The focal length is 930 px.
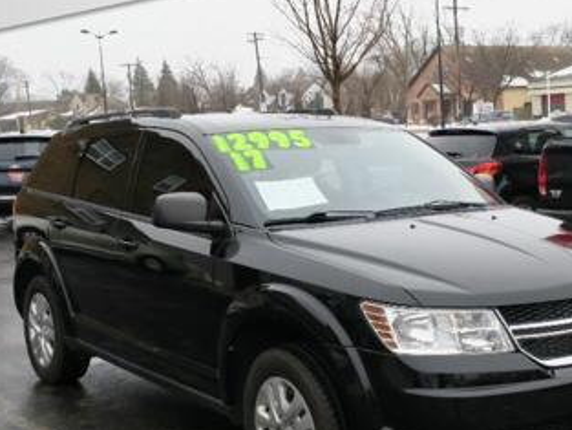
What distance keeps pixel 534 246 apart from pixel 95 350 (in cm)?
271

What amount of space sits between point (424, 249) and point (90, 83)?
223 feet

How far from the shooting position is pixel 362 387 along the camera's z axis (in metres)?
3.38

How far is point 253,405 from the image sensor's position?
396 centimetres

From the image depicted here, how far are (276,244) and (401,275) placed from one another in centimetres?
69

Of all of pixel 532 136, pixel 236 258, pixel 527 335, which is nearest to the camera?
pixel 527 335

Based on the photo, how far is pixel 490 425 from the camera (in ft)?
10.6

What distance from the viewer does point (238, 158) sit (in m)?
4.49

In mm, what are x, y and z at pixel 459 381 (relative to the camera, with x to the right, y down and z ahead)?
(611, 589, 3251)

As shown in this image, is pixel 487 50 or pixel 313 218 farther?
pixel 487 50

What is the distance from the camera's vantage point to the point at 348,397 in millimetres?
3448

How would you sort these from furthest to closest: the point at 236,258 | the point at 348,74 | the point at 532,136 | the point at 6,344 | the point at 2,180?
the point at 348,74, the point at 2,180, the point at 532,136, the point at 6,344, the point at 236,258

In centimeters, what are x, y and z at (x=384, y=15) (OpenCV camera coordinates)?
(212, -427, 2001)

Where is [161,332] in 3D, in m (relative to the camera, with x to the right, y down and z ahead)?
(-0.61, 0.58, 4.71)

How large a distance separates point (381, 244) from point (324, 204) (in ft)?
1.86

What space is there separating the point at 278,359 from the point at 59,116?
2187 inches

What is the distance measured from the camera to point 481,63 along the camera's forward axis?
65.2m

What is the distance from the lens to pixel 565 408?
329 cm

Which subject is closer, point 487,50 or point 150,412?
point 150,412

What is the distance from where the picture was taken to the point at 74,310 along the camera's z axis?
18.6ft

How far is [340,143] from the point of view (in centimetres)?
478

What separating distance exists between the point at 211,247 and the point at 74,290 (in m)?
1.65

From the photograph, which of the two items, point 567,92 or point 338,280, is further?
point 567,92
